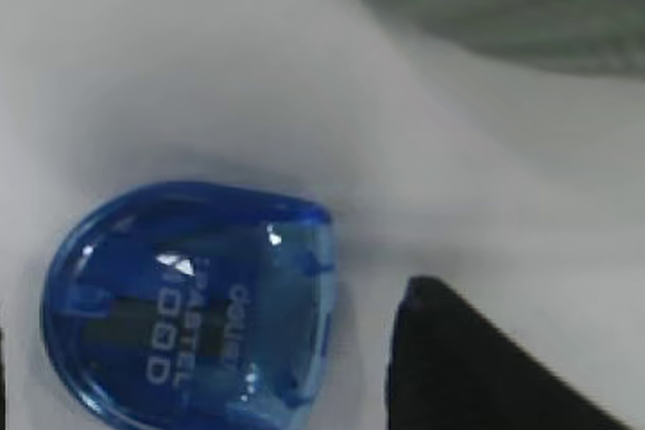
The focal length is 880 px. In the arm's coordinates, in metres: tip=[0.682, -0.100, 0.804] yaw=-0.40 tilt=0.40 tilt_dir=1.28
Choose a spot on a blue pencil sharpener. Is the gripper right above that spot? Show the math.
Blue pencil sharpener: at (196, 319)
Spot straight below the gripper: (190, 306)
Gap right in the picture ≈ 0.001 m
Gap up in the picture ≈ -0.002 m
Picture right, in the arm's axes = (cos(yaw), sin(yaw)) = (cos(-0.40), sin(-0.40)) = (0.921, -0.389)
Picture up, in the arm's axes = (-sin(yaw), cos(yaw)) = (0.389, 0.921)
Move = gap right × picture right + gap up × picture up = 0.001 × (0.921, -0.389) + (-0.002) × (0.389, 0.921) = (0.000, -0.002) m
New position = tip + move = (0.682, -0.100) + (0.000, -0.002) = (0.682, -0.102) m
Length of the move = √(0.000² + (-0.002)²) = 0.002 m
Lined up (within 0.02 m)? 0.002 < 0.02, so yes
